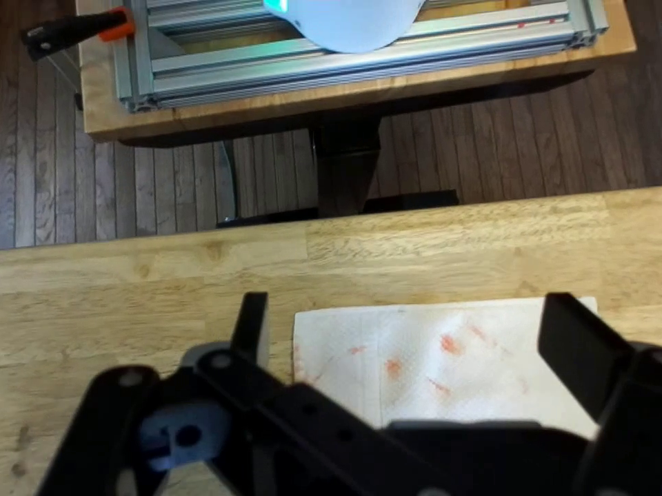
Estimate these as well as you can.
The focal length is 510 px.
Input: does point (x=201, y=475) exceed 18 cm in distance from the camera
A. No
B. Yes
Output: B
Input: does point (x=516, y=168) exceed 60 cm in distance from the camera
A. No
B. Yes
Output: B
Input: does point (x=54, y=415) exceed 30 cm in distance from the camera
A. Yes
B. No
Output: A
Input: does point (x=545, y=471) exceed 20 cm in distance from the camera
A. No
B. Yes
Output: A
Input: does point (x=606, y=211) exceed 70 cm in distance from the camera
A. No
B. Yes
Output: A
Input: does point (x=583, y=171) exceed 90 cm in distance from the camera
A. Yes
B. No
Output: A
